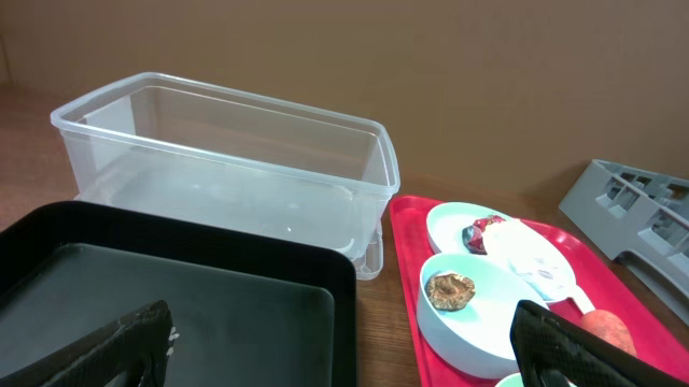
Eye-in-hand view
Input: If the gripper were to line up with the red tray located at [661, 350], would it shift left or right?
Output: Right
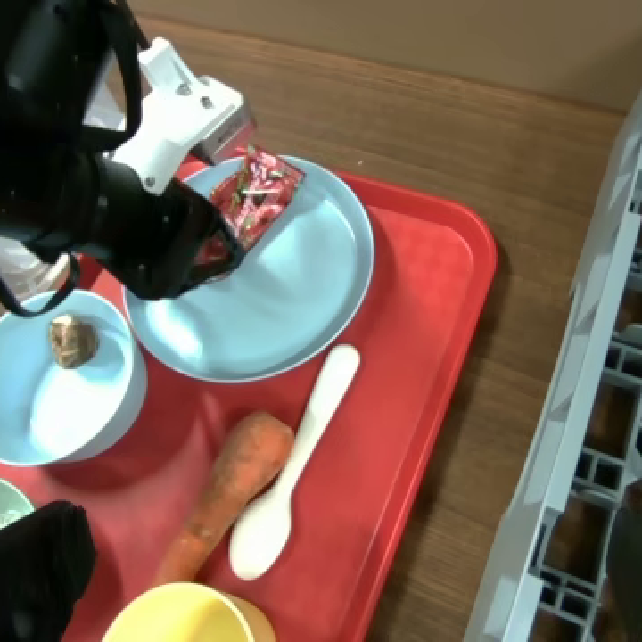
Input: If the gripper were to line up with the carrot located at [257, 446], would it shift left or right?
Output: Left
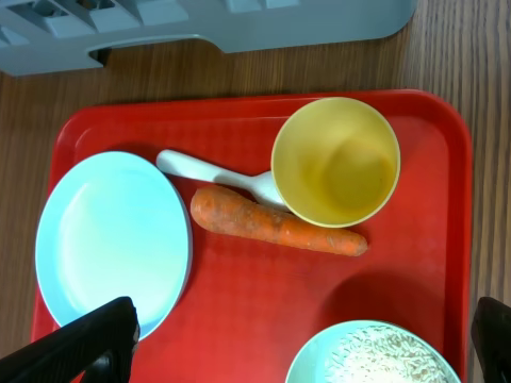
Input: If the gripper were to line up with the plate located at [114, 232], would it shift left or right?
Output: Left
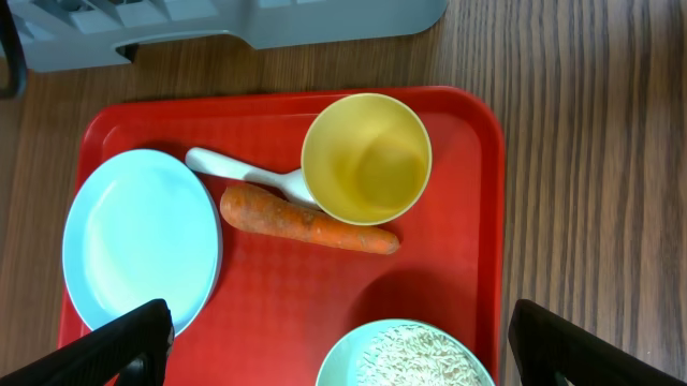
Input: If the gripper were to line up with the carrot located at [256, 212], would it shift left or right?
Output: Left
